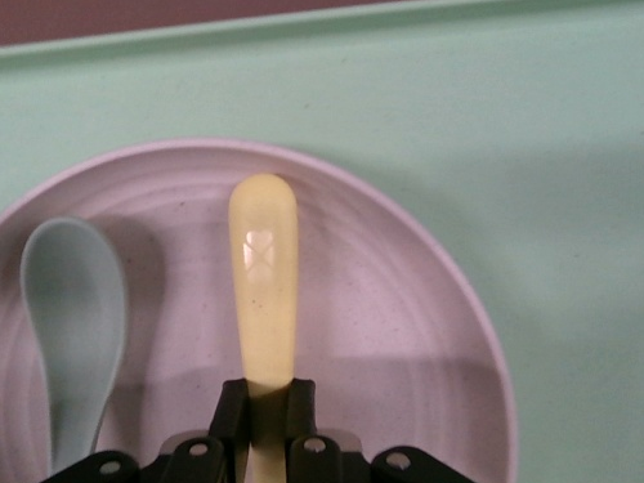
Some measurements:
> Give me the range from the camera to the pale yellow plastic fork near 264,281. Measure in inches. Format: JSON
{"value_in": 5.7}
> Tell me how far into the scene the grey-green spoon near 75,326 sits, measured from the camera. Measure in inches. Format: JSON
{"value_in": 6.6}
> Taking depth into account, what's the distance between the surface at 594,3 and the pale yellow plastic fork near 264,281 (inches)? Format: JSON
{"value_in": 5.7}
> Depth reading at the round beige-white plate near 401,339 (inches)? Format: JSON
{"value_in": 7.0}
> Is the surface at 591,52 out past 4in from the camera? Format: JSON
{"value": true}
